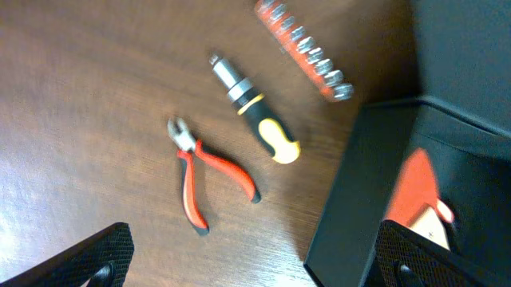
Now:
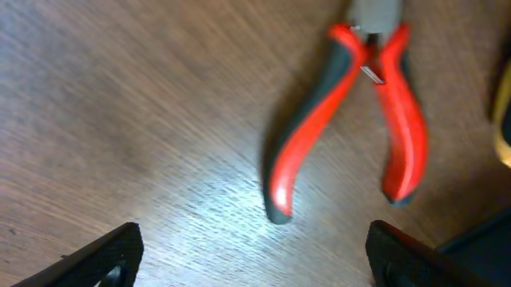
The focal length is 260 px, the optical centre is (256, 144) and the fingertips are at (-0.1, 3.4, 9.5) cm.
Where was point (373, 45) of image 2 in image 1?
[191, 151]
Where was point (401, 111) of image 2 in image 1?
[222, 167]
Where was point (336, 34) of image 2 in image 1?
[178, 155]
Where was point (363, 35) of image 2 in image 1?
[186, 150]
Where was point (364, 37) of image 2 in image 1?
[186, 150]
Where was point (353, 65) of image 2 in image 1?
[188, 161]
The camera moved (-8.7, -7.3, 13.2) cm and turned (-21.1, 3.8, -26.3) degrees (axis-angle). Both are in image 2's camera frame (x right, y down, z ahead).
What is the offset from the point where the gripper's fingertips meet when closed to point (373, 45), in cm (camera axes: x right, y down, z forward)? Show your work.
In image 1: (191, 151)
Lens distortion: small
Corrected for the turn = (191, 151) rotated by (21.1, -3.8, 26.3) degrees = (194, 16)
Disparity in x = 194 - 373 = -179 px
Pixels from centre = 194 - 256 = -62 px
Depth = (focal length * move right - pixels from centre * move ahead) / disparity = (260 * (-8.7) - (-62) * 13.2) / (-179) = (-2262 - (-818.4)) / (-179) = -1443.6 / (-179) = 8.1 cm
Right of the camera = (x - centre x) * depth / focal length = (373 - 256) * 8.1 / 260 = 3.6 cm
Down from the camera = (y - centre y) * depth / focal length = (45 - 144) * 8.1 / 260 = -3.1 cm
From the fingertips = (right, down, depth) - fingertips = (3.6, -3.1, 8.1) - (-0.1, 3.4, 9.5) = (3.7, -6.5, -1.4) cm
Would the fingertips close on that exact spot? no
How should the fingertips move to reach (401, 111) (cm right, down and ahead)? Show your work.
In image 1: (222, 167)
Lens distortion: small
Corrected for the turn = (222, 167) rotated by (21.1, -3.8, 26.3) degrees = (218, 49)
Disparity in x = 218 - 401 = -183 px
Pixels from centre = 218 - 256 = -38 px
Depth = (focal length * move right - pixels from centre * move ahead) / disparity = (260 * (-8.7) - (-38) * 13.2) / (-183) = (-2262 - (-501.6)) / (-183) = -1760.4 / (-183) = 9.6 cm
Right of the camera = (x - centre x) * depth / focal length = (401 - 256) * 9.6 / 260 = 5.4 cm
Down from the camera = (y - centre y) * depth / focal length = (111 - 144) * 9.6 / 260 = -1.2 cm
From the fingertips = (right, down, depth) - fingertips = (5.4, -1.2, 9.6) - (-0.1, 3.4, 9.5) = (5.5, -4.6, 0.1) cm
Would the fingertips close on that exact spot? no
